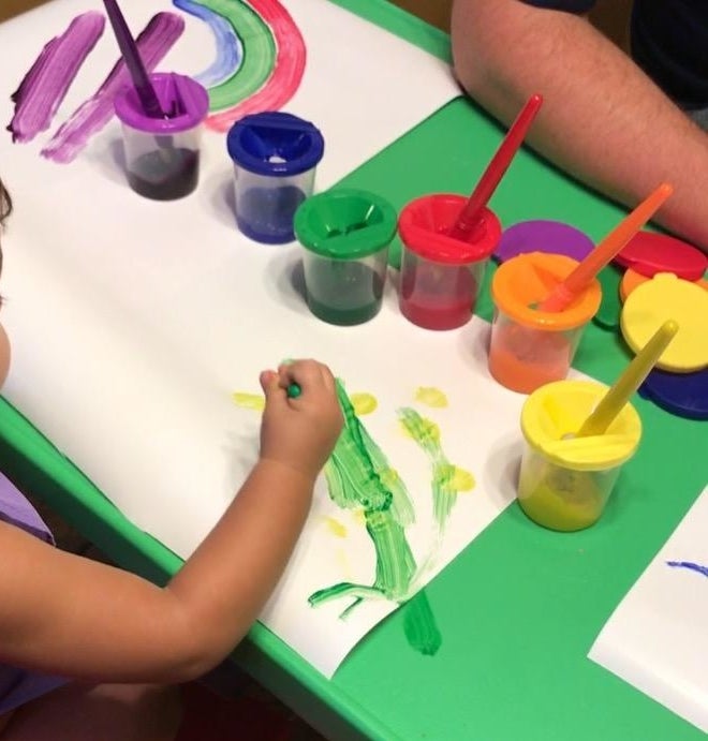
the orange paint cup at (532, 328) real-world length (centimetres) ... 9.7
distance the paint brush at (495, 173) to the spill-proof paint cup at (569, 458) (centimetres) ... 21.8
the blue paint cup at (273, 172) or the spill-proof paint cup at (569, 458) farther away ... blue paint cup
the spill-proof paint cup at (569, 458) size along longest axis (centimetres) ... 9.5
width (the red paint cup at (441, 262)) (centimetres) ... 6.0
